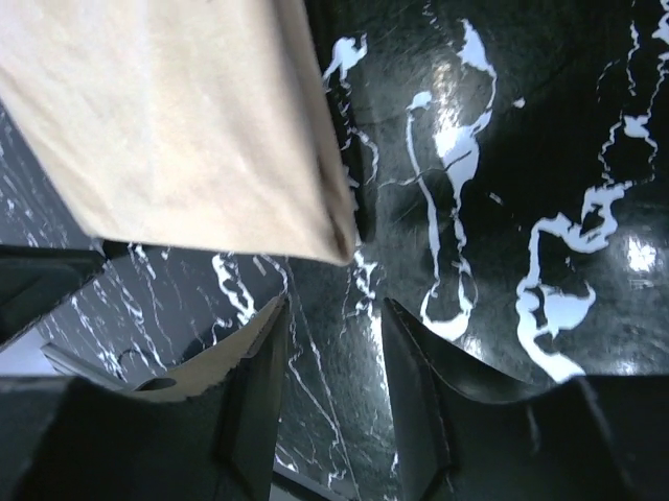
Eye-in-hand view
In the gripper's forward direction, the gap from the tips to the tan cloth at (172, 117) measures 7.1 cm.
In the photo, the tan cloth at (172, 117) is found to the left of the gripper.
